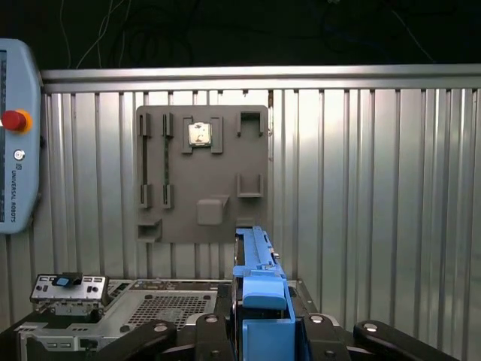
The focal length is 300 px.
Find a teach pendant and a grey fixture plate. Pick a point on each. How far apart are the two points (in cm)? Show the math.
Teach pendant: at (15, 135), depth ~ 44.5 cm
Grey fixture plate: at (201, 173), depth ~ 46.8 cm
Offset across the image ~ 28.6 cm
Depth offset = 46.8 - 44.5 = 2.3 cm
Straight-line distance = sqrt(offset across the image**2 + depth offset**2) = sqrt(28.6**2 + 2.3**2) = 28.7 cm
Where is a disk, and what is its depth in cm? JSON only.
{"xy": [257, 274], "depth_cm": 13.5}
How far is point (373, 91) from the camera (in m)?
0.467
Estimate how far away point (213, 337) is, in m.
0.096
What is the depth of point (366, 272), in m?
0.480
